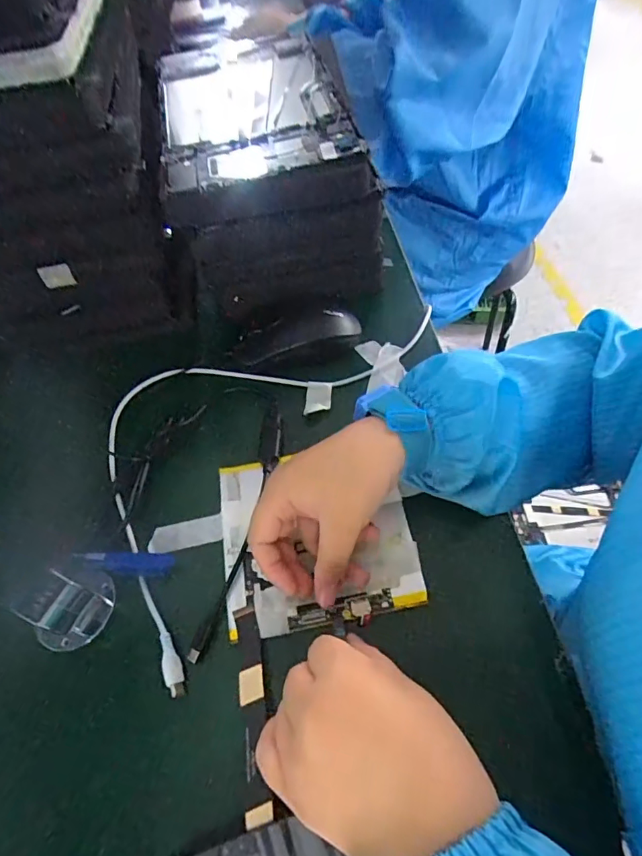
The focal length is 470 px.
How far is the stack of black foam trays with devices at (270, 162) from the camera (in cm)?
44.7
